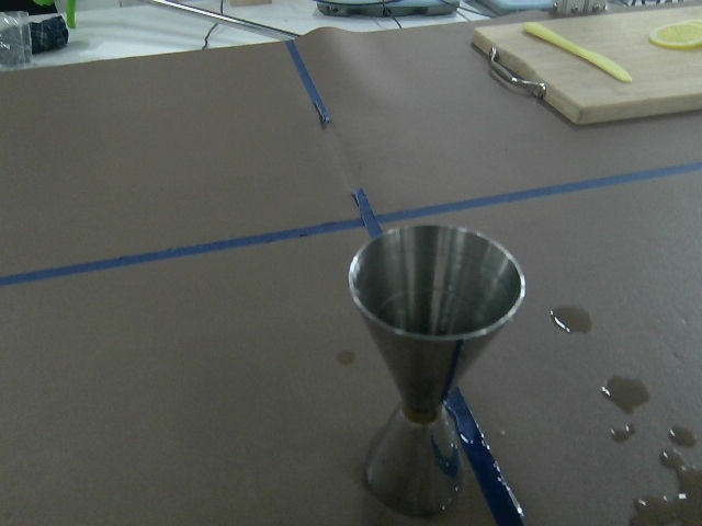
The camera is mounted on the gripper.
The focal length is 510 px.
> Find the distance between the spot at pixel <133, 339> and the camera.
Approximately 27.8 cm
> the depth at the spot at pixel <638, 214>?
Approximately 35.0 cm
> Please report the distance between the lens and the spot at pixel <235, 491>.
Approximately 21.4 cm
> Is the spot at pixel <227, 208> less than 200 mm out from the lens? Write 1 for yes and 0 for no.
0
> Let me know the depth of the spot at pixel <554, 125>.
Approximately 44.9 cm
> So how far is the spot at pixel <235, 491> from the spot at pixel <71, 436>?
Approximately 8.5 cm
